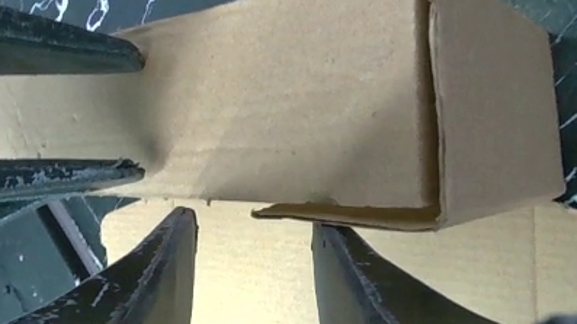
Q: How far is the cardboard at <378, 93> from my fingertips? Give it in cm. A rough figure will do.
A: 5 cm
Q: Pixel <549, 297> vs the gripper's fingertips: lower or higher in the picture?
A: lower
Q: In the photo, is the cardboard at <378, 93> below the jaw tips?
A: no
